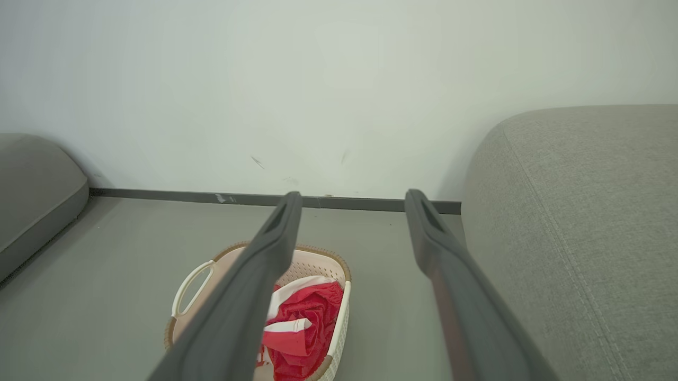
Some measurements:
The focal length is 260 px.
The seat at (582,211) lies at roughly 0.242 m from the camera.
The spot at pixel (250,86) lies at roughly 0.571 m from the camera.
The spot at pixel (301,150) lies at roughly 0.663 m from the camera.
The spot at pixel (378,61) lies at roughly 0.475 m from the camera.
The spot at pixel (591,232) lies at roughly 0.225 m from the camera.
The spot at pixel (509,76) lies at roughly 0.441 m from the camera.
